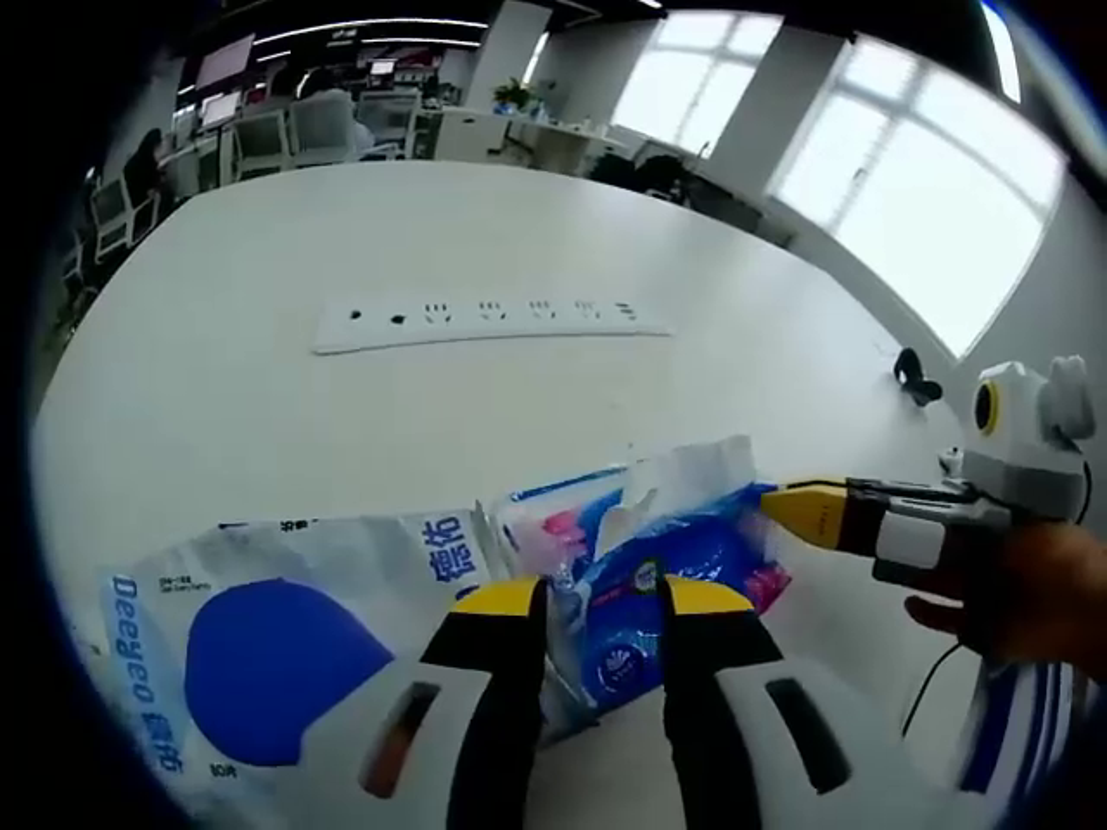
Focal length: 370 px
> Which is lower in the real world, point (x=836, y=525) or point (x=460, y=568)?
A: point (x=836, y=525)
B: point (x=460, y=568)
B
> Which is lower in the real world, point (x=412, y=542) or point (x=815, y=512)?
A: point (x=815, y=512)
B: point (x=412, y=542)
B
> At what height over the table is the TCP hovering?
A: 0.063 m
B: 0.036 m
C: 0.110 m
B
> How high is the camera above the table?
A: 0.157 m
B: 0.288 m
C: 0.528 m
A
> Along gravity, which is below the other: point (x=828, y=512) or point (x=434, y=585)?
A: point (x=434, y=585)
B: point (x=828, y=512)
A
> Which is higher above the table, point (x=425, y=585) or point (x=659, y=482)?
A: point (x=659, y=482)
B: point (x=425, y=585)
A
